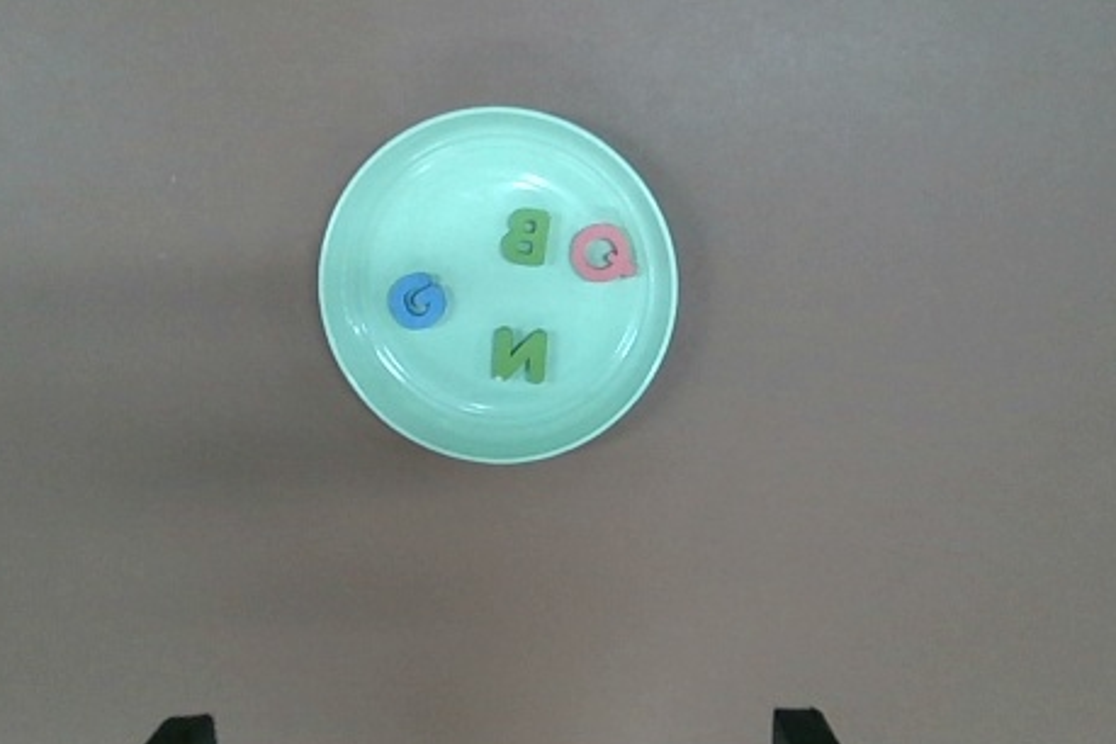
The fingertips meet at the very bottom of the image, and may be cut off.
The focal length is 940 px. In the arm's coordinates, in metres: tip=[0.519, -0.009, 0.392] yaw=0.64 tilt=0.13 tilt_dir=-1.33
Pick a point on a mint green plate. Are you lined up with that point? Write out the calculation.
Mint green plate: pixel (494, 258)
Where the gripper would land: (566, 327)
Gap right in the image ~ -0.042 m
Gap up in the image ~ 0.040 m
Image right, in the arm's axes = (cos(yaw), sin(yaw)) = (cos(0.64), sin(0.64)) = (0.802, 0.597)
Image up, in the arm's axes = (-sin(yaw), cos(yaw)) = (-0.597, 0.802)
Move = gap right * image right + gap up * image up = -0.042 * (0.802, 0.597) + 0.040 * (-0.597, 0.802) = (-0.058, 0.007) m
Goal = tip + move = (0.519, -0.009) + (-0.058, 0.007) = (0.461, -0.002) m
Distance to move = sqrt((-0.058)**2 + 0.007**2) = 0.058 m
Lined up (within 0.02 m)? 0.058 >= 0.02, so no
